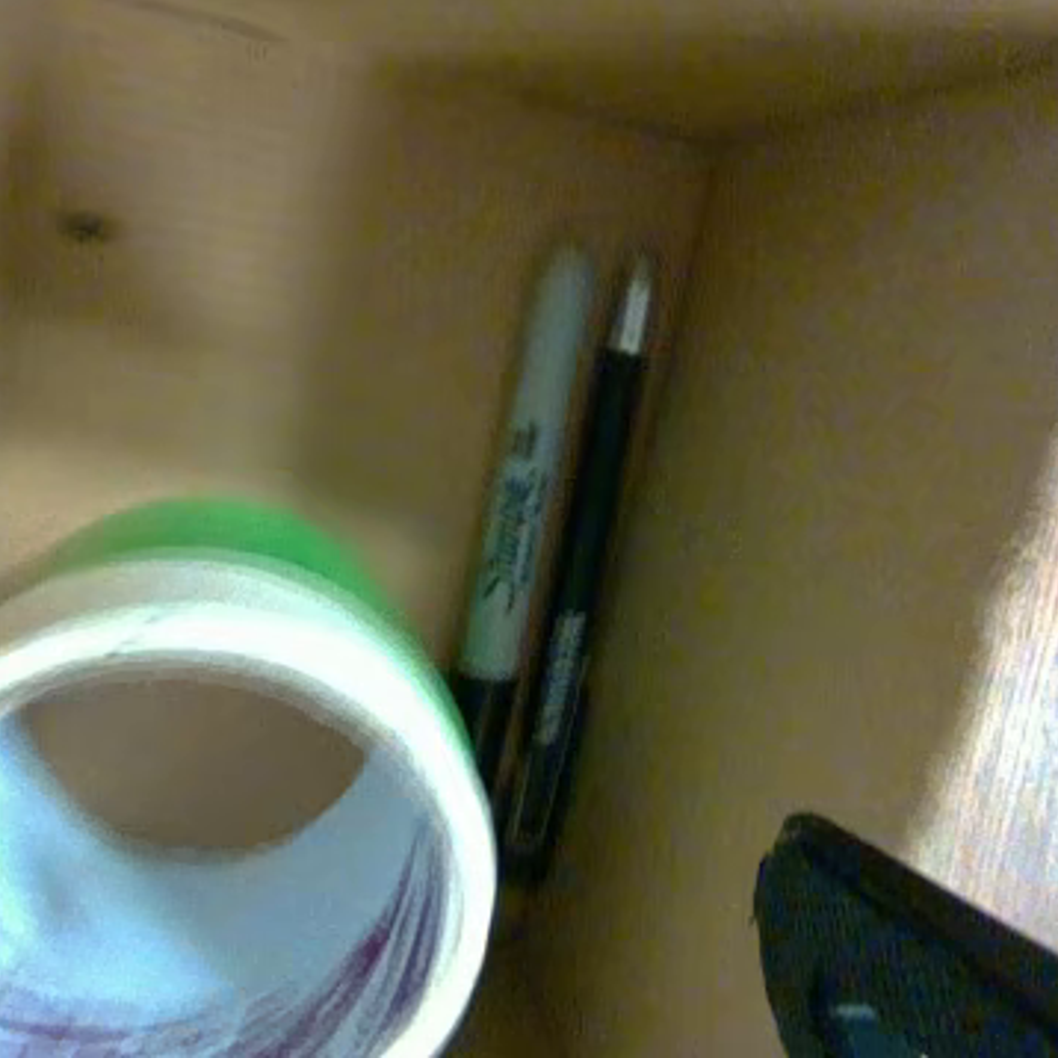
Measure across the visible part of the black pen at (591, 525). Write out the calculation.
Real size ≈ 13.8 cm
Opposite edges: (524, 877), (642, 259)
Apparent size = √((642 − 524)² + (877 − 259)²) = 629 px
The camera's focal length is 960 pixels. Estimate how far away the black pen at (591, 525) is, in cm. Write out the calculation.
Distance = focal length × real size ÷ apparent size = 960 × 13.8 ÷ 629 = 21.1 cm
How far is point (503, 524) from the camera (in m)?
0.198
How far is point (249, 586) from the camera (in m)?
0.134
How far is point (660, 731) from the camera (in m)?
0.187
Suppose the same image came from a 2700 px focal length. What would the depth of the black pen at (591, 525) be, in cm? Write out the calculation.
Distance = focal length × real size ÷ apparent size = 2700 × 13.8 ÷ 629 = 59.2 cm
